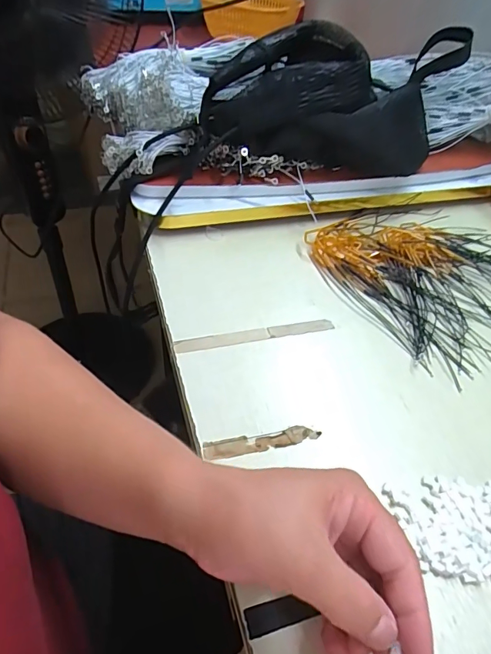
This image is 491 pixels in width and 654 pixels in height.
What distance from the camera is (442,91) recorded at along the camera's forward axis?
24.49 inches

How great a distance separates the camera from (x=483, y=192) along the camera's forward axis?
0.606 m

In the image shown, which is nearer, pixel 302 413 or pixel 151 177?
pixel 302 413

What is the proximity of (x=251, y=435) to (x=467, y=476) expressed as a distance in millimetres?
157

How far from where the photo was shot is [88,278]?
1.393m

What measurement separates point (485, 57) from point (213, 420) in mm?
631

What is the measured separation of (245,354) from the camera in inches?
15.42

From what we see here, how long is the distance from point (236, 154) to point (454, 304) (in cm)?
29.0

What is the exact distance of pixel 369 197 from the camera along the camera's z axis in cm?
56.7

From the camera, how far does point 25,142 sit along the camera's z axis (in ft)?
2.651

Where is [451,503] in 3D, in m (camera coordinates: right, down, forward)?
(0.140, 0.120, 0.303)

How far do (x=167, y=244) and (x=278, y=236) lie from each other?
13.3cm

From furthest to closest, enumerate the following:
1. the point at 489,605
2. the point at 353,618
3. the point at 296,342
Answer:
the point at 296,342, the point at 489,605, the point at 353,618

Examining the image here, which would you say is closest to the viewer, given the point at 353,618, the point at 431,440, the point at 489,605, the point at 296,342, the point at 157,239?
the point at 353,618

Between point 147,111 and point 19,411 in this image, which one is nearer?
point 19,411

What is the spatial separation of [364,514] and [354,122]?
1.449ft

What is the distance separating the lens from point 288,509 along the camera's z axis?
0.688 feet

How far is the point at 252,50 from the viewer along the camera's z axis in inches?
20.23

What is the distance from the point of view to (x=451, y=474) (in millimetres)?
319

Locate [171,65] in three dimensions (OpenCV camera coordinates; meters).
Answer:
(-0.098, -0.344, 0.587)

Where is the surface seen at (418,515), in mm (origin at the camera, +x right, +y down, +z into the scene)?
(114, 125, 295)

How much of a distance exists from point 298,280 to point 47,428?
0.293 meters
